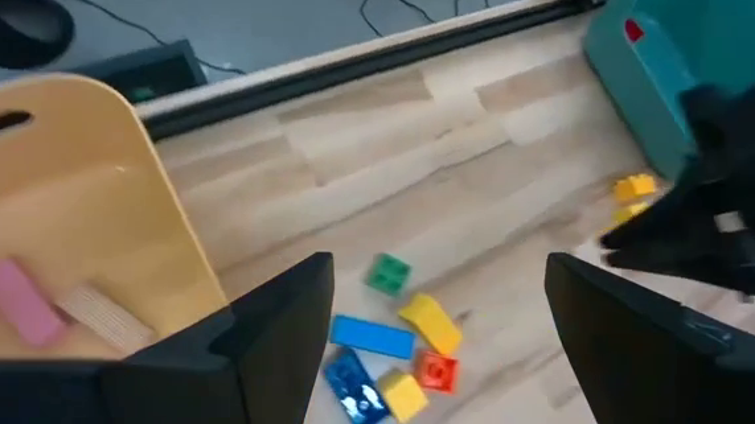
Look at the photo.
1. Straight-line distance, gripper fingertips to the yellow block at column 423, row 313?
approximately 30.7 cm
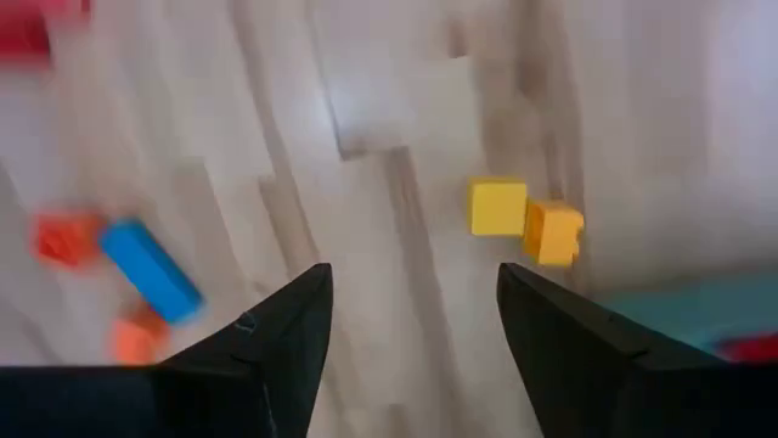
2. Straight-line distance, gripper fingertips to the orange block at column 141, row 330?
approximately 23.6 cm
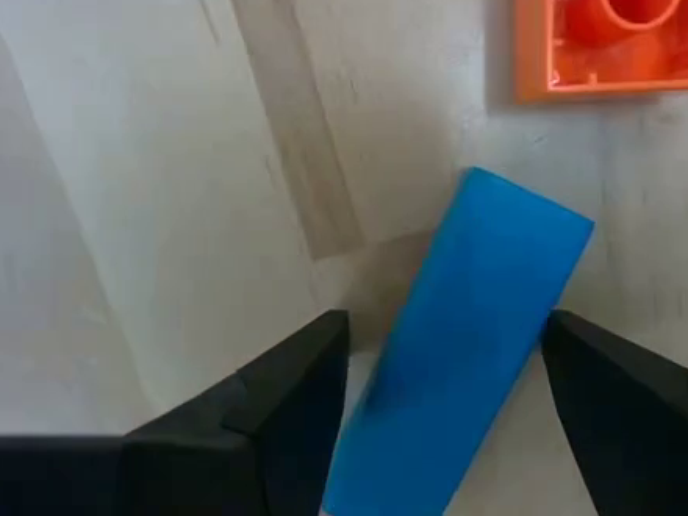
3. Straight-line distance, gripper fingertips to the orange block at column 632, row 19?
approximately 6.7 cm
